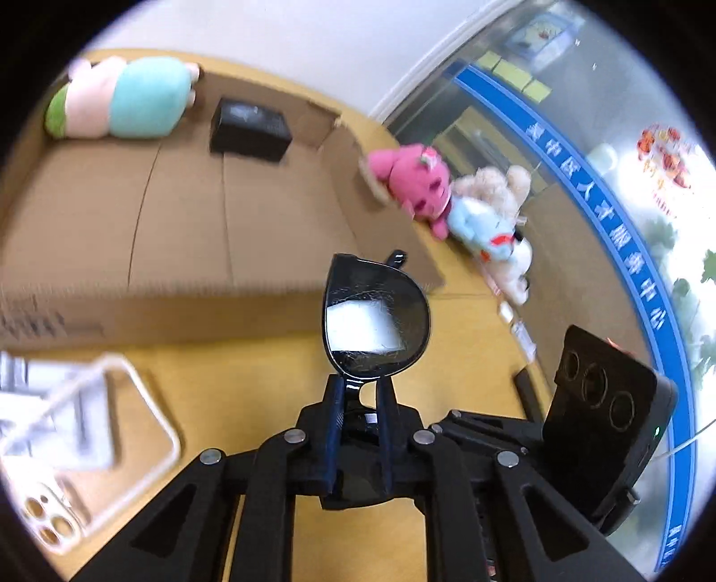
I want to know how far the small black box at (251, 130) is from the spot at (173, 183). Roughly is fine.
=> around 11 cm
which one is more distant the spot at (521, 260) or the spot at (487, 139)
=> the spot at (487, 139)
Is there a pink plush in this image? Return a boolean.
=> true
